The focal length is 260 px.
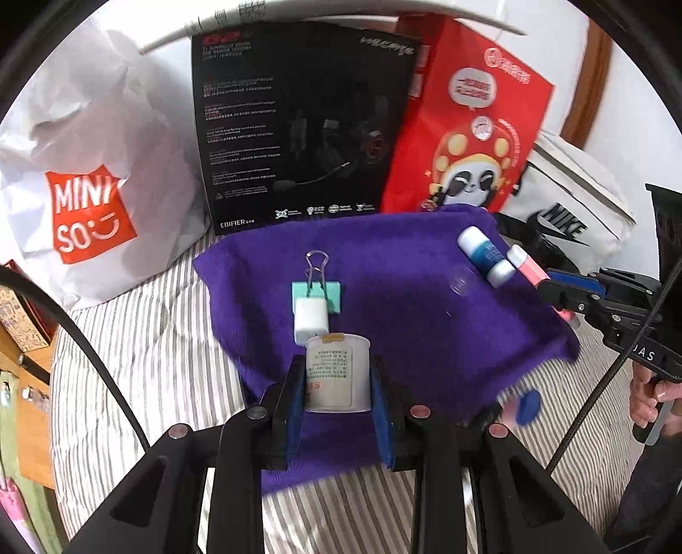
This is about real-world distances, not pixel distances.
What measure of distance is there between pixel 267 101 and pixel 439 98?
171mm

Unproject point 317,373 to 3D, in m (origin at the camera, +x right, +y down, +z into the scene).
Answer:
(-0.007, 0.031, 0.098)

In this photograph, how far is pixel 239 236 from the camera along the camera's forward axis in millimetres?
230

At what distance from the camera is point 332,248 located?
10.45 inches

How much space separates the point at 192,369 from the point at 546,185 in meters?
0.53

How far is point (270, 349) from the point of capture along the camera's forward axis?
199mm

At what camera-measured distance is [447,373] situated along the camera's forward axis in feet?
0.68

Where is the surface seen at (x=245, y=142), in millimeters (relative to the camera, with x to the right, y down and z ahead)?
(-85, -142, 203)

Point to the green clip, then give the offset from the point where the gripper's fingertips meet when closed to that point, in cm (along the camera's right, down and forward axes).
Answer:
(316, 294), offset (-1.6, -3.5, 9.0)

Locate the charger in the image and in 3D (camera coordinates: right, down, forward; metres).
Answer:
[311, 321], at (-0.018, 0.020, 0.193)

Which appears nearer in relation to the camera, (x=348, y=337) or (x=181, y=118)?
(x=348, y=337)

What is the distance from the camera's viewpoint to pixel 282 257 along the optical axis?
0.810 feet

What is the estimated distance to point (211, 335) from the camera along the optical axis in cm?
20.9

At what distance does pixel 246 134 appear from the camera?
19.7cm

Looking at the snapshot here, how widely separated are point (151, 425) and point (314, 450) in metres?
0.13

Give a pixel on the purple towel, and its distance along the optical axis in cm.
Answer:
(405, 298), 25.0 cm

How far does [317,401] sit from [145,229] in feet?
0.66

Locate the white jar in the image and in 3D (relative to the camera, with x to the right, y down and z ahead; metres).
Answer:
(338,372), at (0.001, 0.030, 0.098)

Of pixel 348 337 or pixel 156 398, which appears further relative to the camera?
pixel 156 398

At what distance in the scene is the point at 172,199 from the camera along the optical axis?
0.647 feet

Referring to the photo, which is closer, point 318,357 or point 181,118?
point 318,357
